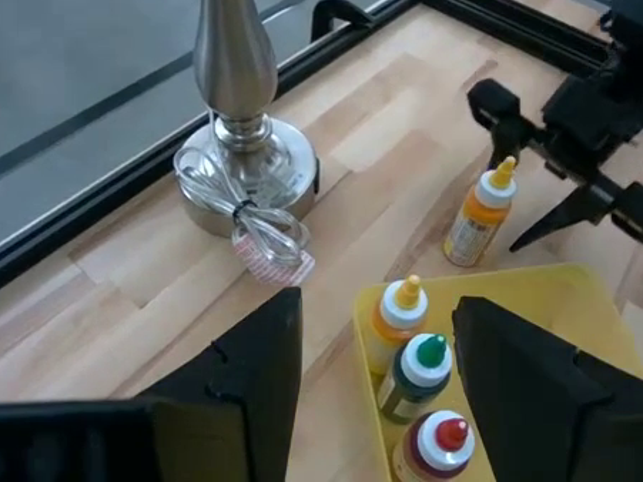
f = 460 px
(1) Which side of the image, left or right, is farther from the yellow bottle located at (482, 216)?
A. right
B. left
Solution: B
(2) Rotating the image by a half turn, which half holds the tray located at (558, 295), left or right?
A. left
B. right
Solution: A
(3) Was the camera aimed too far right to have the yellow bottle located at (482, 216) centred?
A. no
B. yes
Solution: A
